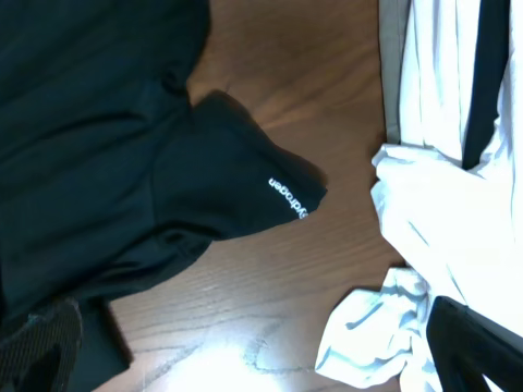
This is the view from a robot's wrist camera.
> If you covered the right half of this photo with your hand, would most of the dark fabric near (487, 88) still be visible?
No.
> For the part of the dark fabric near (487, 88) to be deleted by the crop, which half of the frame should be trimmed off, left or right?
Right.
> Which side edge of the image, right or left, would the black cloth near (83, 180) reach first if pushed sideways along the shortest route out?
Left.
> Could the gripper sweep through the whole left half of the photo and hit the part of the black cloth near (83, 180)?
Yes.
